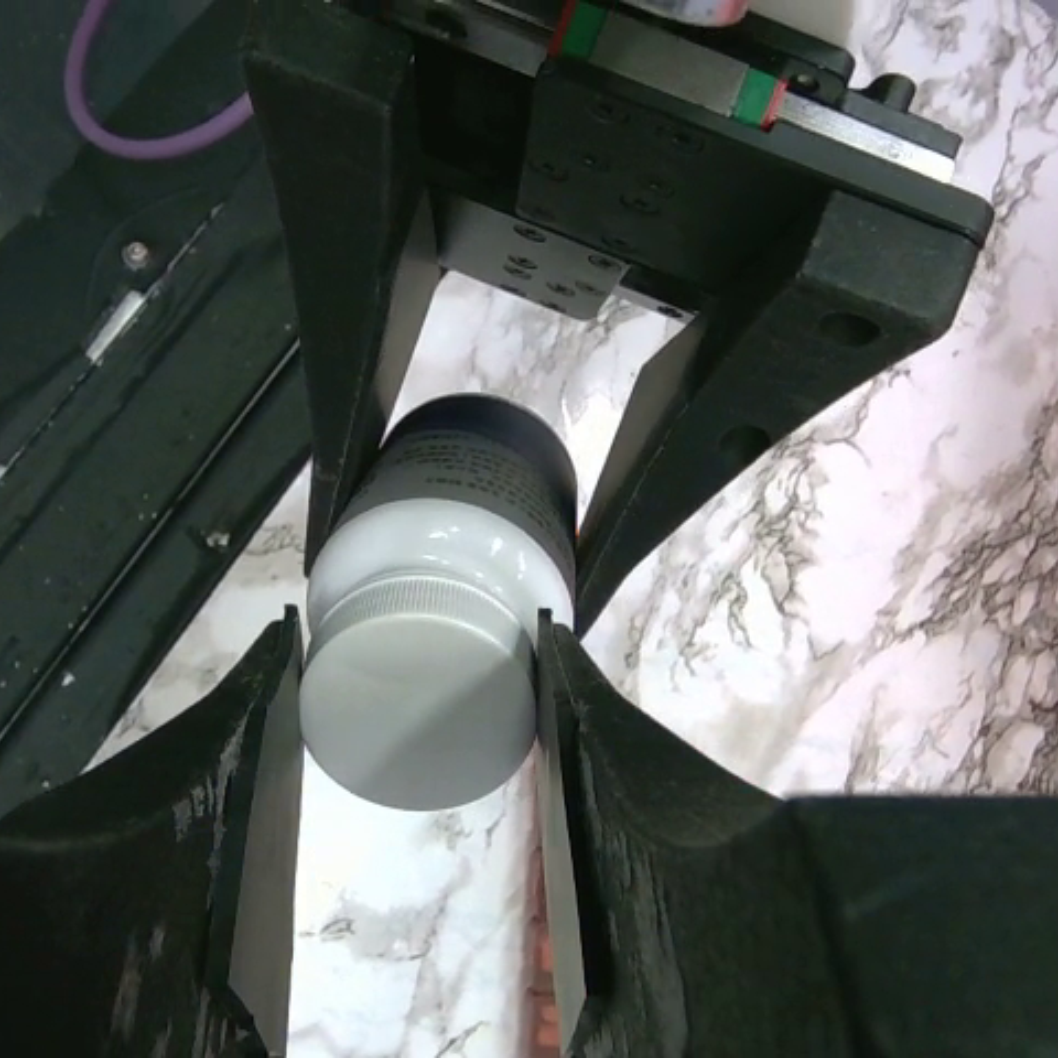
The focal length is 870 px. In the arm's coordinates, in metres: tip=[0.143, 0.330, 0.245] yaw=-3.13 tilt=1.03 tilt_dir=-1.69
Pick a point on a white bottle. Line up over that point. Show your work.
White bottle: pixel (444, 560)
Spot straight below the gripper: (426, 648)
Gap right in the picture ≈ 0.002 m
Gap up in the picture ≈ 0.015 m
Picture right, in the arm's axes = (cos(yaw), sin(yaw)) = (cos(-3.13), sin(-3.13)) = (-1.000, -0.012)
Picture up, in the arm's axes = (-sin(yaw), cos(yaw)) = (0.012, -1.000)
Move = gap right × picture right + gap up × picture up = 0.002 × (-1.000, -0.012) + 0.015 × (0.012, -1.000) = (-0.002, -0.015) m
Goal = tip + move = (0.143, 0.330) + (-0.002, -0.015) = (0.141, 0.315) m
Length of the move = √((-0.002)² + (-0.015)²) = 0.015 m
Lined up before the move (within 0.02 m)? 0.015 < 0.02, so yes
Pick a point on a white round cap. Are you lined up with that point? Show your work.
White round cap: pixel (419, 673)
Spot straight below the gripper: (426, 648)
Gap right in the picture ≈ -0.004 m
Gap up in the picture ≈ -0.004 m
Picture right, in the arm's axes = (cos(yaw), sin(yaw)) = (cos(-3.13), sin(-3.13)) = (-1.000, -0.012)
Picture up, in the arm's axes = (-sin(yaw), cos(yaw)) = (0.012, -1.000)
Move = gap right × picture right + gap up × picture up = -0.004 × (-1.000, -0.012) + (-0.004) × (0.012, -1.000) = (0.004, 0.004) m
Goal = tip + move = (0.143, 0.330) + (0.004, 0.004) = (0.147, 0.334) m
Length of the move = √(0.004² + 0.004²) = 0.006 m
Lined up (within 0.02 m)? 0.006 < 0.02, so yes
